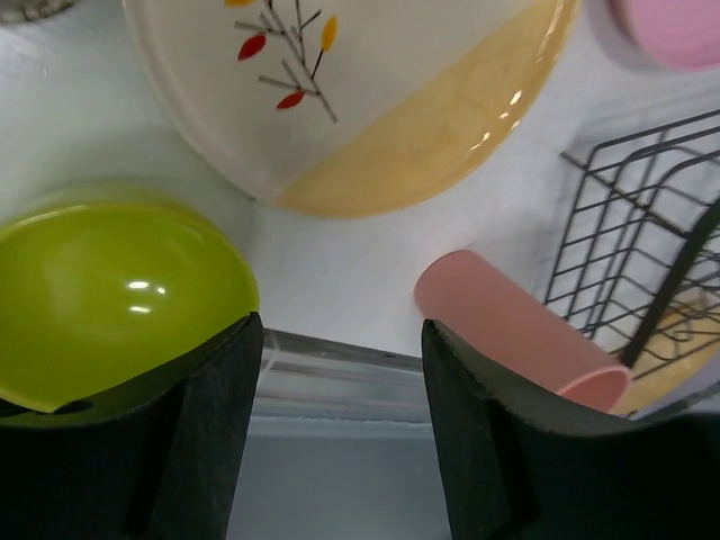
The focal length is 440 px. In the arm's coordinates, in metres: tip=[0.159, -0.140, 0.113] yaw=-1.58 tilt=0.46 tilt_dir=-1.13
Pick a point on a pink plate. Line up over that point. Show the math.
Pink plate: pixel (678, 30)
Going straight down, the gripper lands at: (265, 188)
Gap right in the picture ≈ 0.256 m
Gap up in the picture ≈ 0.057 m
Picture right, in the arm's axes = (cos(yaw), sin(yaw)) = (cos(-1.58), sin(-1.58)) = (-0.009, -1.000)
Picture up, in the arm's axes = (-sin(yaw), cos(yaw)) = (1.000, -0.009)
Move = gap right × picture right + gap up × picture up = 0.256 × (-0.009, -1.000) + 0.057 × (1.000, -0.009) = (0.055, -0.257) m
Target = tip + move = (0.159, -0.140) + (0.055, -0.257) = (0.214, -0.397) m
Distance to move = √(0.055² + (-0.257)²) = 0.263 m
Already lined up (within 0.02 m)? 0.263 ≥ 0.02, so no
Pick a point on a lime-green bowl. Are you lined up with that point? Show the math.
Lime-green bowl: pixel (116, 286)
Going straight down, the gripper lands at: (265, 188)
Gap right in the picture ≈ -0.082 m
Gap up in the picture ≈ -0.038 m
Picture right, in the arm's axes = (cos(yaw), sin(yaw)) = (cos(-1.58), sin(-1.58)) = (-0.009, -1.000)
Picture up, in the arm's axes = (-sin(yaw), cos(yaw)) = (1.000, -0.009)
Move = gap right × picture right + gap up × picture up = -0.082 × (-0.009, -1.000) + (-0.038) × (1.000, -0.009) = (-0.037, 0.082) m
Target = tip + move = (0.159, -0.140) + (-0.037, 0.082) = (0.122, -0.058) m
Distance to move = √((-0.037)² + 0.082²) = 0.090 m
Lined up (within 0.02 m)? 0.090 ≥ 0.02, so no
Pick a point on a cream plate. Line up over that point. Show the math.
Cream plate: pixel (335, 107)
Going straight down, the gripper lands at: (265, 188)
Gap right in the picture ≈ 0.040 m
Gap up in the picture ≈ 0.036 m
Picture right, in the arm's axes = (cos(yaw), sin(yaw)) = (cos(-1.58), sin(-1.58)) = (-0.009, -1.000)
Picture up, in the arm's axes = (-sin(yaw), cos(yaw)) = (1.000, -0.009)
Move = gap right × picture right + gap up × picture up = 0.040 × (-0.009, -1.000) + 0.036 × (1.000, -0.009) = (0.036, -0.040) m
Target = tip + move = (0.159, -0.140) + (0.036, -0.040) = (0.195, -0.180) m
Distance to move = √(0.036² + (-0.040)²) = 0.054 m
Already lined up (within 0.02 m)? 0.054 ≥ 0.02, so no
